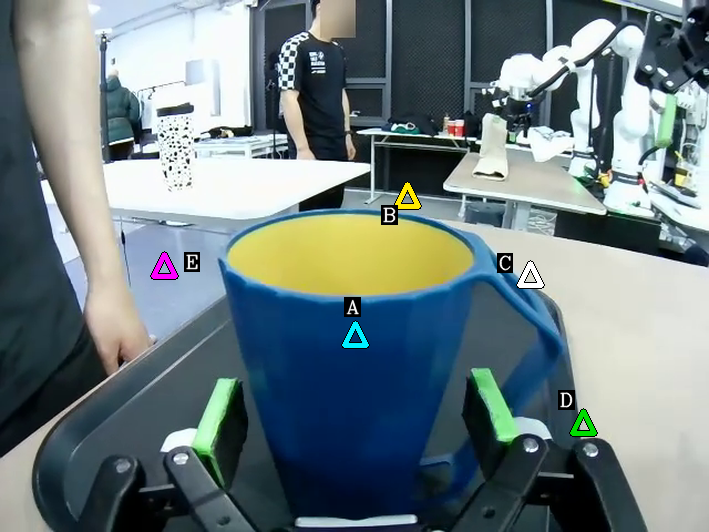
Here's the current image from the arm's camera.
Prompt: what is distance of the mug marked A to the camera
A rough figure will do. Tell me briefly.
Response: The depth is 0.1m.

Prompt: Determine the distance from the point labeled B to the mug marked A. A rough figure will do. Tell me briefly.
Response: ~4.4m

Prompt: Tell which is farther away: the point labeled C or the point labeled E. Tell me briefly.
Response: The point labeled E, I'd say.

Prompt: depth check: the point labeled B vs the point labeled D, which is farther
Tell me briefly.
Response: The more distant is the point labeled B.

